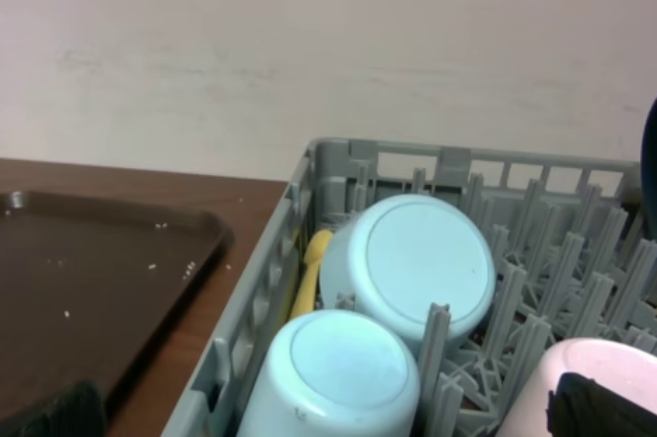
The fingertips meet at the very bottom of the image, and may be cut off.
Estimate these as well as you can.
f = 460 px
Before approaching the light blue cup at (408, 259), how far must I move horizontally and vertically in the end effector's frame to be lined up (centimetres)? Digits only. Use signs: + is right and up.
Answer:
[+6, -5]
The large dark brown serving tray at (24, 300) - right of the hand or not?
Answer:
No.
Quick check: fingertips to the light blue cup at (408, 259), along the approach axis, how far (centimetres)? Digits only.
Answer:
18
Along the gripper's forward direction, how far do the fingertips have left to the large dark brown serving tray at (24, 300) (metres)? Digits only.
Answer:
0.26
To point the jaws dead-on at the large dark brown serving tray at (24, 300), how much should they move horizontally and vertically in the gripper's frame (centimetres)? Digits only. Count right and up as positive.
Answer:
[-25, -13]
